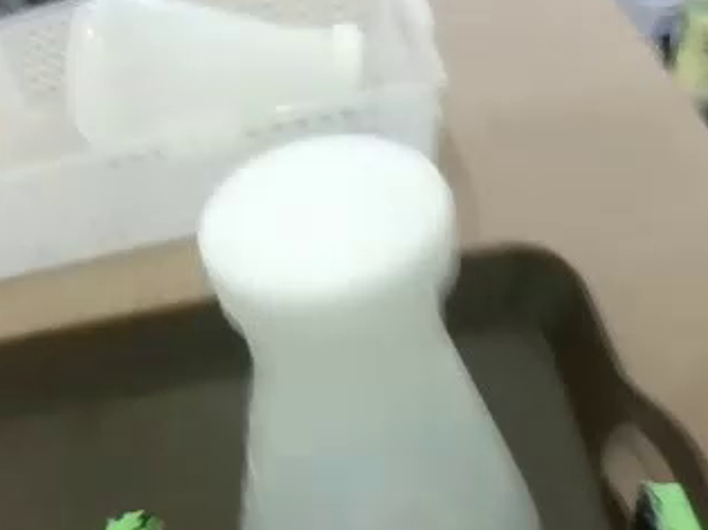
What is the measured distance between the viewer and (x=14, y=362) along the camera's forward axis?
363mm

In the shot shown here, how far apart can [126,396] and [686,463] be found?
23.8cm

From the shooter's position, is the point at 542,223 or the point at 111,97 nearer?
the point at 542,223

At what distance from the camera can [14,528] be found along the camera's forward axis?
0.315 metres

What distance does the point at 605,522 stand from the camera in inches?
11.12

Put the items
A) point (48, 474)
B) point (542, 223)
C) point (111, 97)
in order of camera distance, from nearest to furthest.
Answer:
point (48, 474)
point (542, 223)
point (111, 97)

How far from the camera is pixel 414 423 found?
0.599ft

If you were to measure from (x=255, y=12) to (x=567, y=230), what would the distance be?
27.4 centimetres

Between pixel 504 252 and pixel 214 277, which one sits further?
pixel 504 252

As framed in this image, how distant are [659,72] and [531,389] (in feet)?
0.890

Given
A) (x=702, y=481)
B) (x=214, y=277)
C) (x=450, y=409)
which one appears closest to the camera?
(x=214, y=277)

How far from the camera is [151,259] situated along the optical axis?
0.429 m

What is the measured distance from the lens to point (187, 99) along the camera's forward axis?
46.3 centimetres

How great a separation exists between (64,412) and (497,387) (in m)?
0.196

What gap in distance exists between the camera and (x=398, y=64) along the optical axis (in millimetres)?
493

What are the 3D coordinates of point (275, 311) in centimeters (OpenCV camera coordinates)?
(-1.4, 0.8, 15.0)

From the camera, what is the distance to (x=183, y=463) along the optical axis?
0.328 m

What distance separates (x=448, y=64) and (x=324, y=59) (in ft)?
0.335

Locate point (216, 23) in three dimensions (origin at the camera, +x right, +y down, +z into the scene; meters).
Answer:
(-0.082, -0.144, 0.468)

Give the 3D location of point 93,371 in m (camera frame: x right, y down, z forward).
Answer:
(-0.120, 0.048, 0.361)

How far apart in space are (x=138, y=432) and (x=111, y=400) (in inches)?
0.94

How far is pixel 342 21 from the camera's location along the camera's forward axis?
1.814ft

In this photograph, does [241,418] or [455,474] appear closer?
[455,474]
